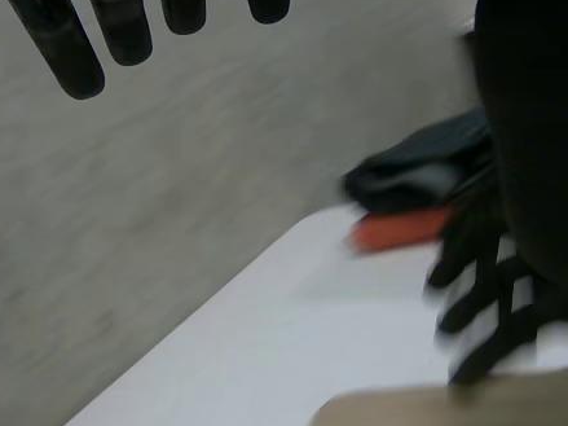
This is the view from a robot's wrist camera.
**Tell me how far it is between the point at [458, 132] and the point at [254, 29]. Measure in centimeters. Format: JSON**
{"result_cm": 54.5}

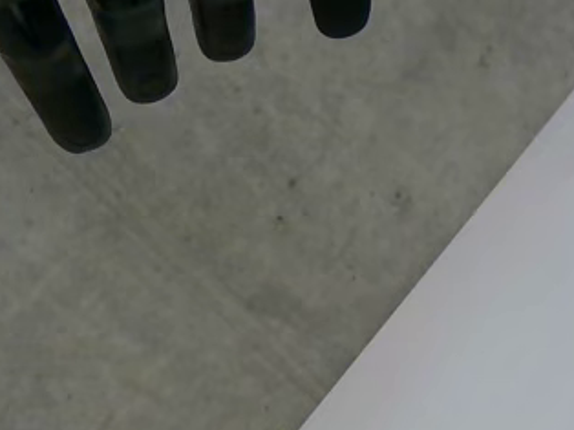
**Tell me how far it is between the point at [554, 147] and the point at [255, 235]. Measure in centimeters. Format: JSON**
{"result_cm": 32.7}

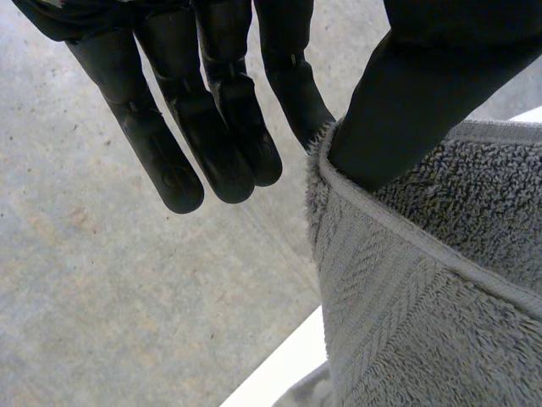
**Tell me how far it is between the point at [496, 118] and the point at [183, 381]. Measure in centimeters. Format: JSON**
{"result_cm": 95.5}

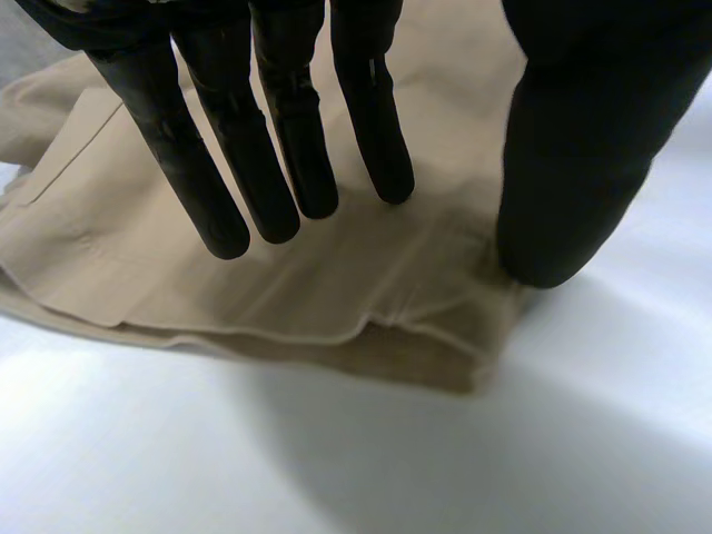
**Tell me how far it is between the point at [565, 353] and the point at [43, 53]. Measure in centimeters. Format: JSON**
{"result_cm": 77.5}

